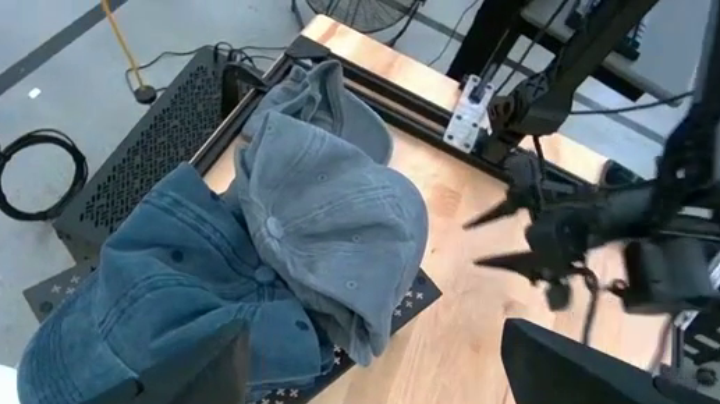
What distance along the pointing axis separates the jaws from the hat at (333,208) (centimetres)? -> 24.0 cm
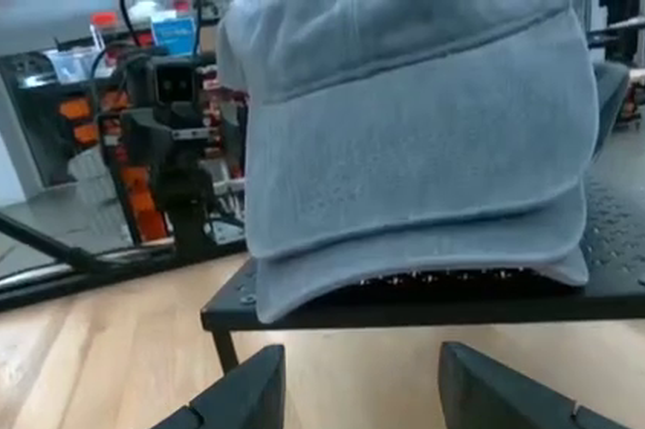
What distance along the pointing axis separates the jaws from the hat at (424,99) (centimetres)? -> 9.8 cm
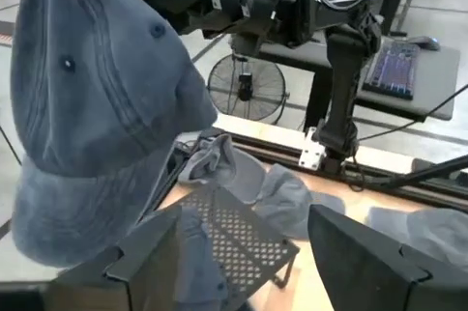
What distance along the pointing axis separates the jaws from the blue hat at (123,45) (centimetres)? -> 8.7 cm
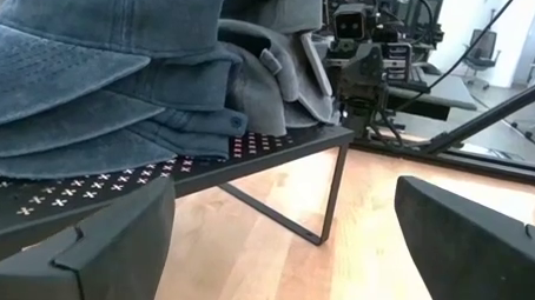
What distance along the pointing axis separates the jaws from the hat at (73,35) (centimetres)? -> 12.0 cm
